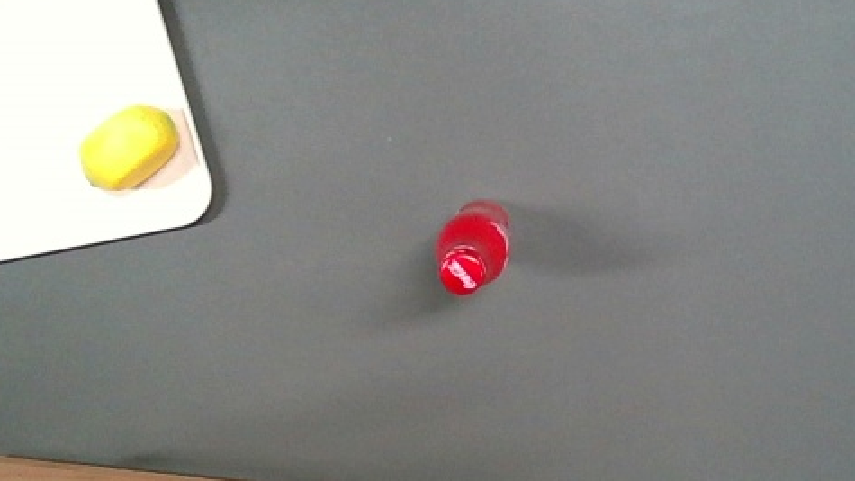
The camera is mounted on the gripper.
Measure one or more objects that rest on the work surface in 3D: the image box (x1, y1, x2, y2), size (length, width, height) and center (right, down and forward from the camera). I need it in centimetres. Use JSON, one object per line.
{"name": "red bottle", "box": [436, 200, 509, 295], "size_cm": [4.6, 3.9, 16.9], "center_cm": [3.7, -0.1, 51.0]}

